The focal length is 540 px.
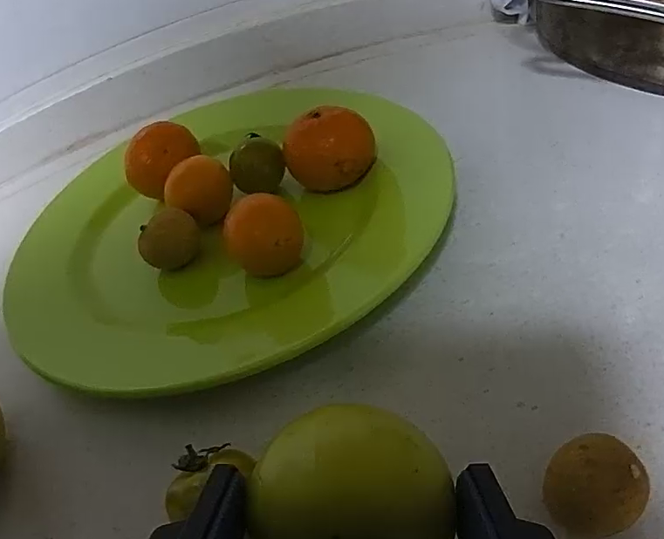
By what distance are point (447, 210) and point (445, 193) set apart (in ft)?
0.04

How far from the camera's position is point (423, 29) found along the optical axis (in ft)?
1.38

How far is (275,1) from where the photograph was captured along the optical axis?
15.08 inches

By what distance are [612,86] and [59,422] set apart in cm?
36.9

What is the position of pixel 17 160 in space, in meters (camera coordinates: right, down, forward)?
(-0.249, -0.094, 0.372)

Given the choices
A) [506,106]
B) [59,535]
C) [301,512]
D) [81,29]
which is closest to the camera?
[301,512]

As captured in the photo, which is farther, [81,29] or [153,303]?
[81,29]

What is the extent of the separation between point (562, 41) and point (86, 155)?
355 millimetres

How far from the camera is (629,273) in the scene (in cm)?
18.9

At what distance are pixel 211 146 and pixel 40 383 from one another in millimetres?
166

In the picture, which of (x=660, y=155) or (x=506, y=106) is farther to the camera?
(x=506, y=106)

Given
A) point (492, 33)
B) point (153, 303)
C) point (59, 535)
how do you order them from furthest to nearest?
1. point (492, 33)
2. point (153, 303)
3. point (59, 535)

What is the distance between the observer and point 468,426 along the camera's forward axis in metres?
0.16

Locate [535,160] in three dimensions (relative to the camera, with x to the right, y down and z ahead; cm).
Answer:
(10.2, -5.8, 25.7)

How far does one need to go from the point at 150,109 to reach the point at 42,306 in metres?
0.22

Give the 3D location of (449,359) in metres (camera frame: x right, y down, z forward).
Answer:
(0.040, 0.030, 0.176)

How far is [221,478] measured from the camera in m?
0.11

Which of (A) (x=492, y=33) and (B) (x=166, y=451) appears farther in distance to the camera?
(A) (x=492, y=33)

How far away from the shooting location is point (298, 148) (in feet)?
0.79

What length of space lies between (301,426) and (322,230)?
126 millimetres

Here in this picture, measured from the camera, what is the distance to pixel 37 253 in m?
0.25

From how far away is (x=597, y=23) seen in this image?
0.29m

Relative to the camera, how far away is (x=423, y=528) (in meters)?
0.10
